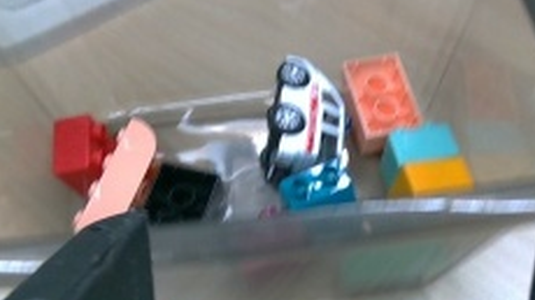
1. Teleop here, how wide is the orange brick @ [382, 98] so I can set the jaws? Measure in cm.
3.5
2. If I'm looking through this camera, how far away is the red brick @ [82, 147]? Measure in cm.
25.1
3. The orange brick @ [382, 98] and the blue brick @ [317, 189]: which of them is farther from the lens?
orange brick
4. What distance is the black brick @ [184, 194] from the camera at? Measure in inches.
9.9
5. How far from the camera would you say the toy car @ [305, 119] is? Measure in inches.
9.6
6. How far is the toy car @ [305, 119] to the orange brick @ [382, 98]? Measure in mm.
55
